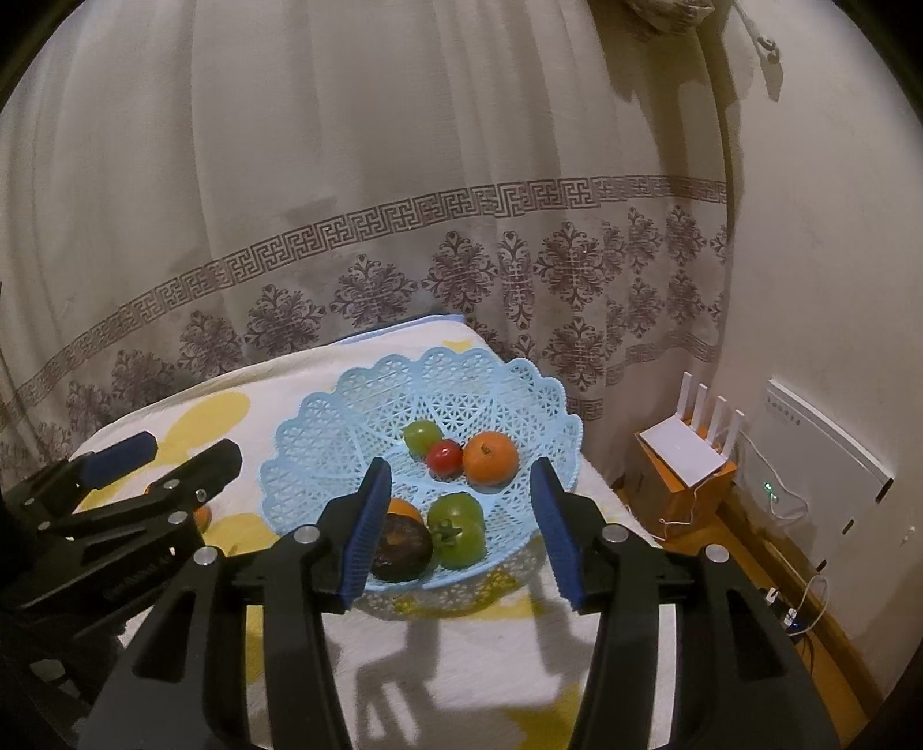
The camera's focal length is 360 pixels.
What width must the gripper clear to close on the red tomato @ 443,459? In metres, please. No need to be exact.
0.03m
Tell which is farther away: the orange box or the light blue basket.
The orange box
How far is the red tomato @ 443,459 to the orange box @ 658,495? In metres, please. No need to be exact.
0.77m
